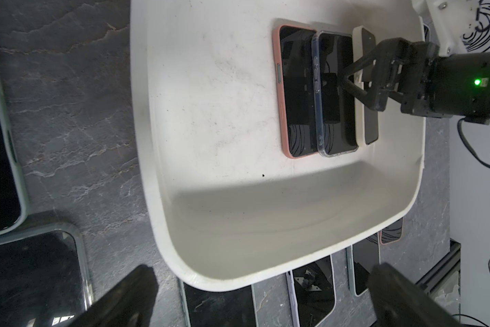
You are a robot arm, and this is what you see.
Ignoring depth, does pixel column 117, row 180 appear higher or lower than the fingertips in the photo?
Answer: higher
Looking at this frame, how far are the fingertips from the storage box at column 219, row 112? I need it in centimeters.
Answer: 16.9 cm
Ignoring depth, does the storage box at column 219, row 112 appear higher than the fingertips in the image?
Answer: yes
